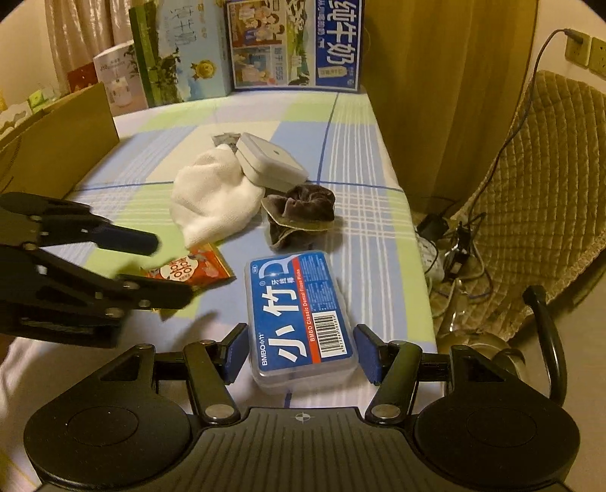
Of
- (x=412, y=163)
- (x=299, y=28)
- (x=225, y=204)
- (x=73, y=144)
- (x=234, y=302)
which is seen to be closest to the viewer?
(x=234, y=302)

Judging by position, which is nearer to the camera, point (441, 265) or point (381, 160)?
point (381, 160)

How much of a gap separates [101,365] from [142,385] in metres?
0.150

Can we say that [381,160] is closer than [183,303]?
No

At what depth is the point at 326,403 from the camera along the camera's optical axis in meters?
0.150

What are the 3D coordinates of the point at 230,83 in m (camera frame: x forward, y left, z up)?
(0.524, 0.161, 0.396)

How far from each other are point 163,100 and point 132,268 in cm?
51.5

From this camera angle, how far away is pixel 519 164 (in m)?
0.505

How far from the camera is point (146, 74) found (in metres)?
0.466

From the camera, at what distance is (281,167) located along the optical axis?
0.248m

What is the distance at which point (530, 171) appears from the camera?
1.527ft

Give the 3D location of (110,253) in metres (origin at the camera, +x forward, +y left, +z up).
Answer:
(0.235, 0.191, 0.008)

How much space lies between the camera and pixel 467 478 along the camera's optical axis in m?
0.033

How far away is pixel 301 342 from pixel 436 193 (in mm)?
842

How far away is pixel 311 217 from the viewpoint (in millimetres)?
213

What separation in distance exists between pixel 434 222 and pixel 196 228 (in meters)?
0.561

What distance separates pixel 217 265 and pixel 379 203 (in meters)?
0.166

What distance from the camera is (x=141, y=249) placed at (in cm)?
18.1

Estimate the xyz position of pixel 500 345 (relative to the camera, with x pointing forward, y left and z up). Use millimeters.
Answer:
(309, -273, -115)

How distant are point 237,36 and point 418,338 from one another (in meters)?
0.630

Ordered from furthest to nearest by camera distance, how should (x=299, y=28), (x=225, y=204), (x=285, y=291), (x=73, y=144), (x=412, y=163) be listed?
(x=412, y=163)
(x=299, y=28)
(x=73, y=144)
(x=225, y=204)
(x=285, y=291)

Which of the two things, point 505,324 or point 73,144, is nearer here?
point 73,144

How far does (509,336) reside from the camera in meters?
0.492
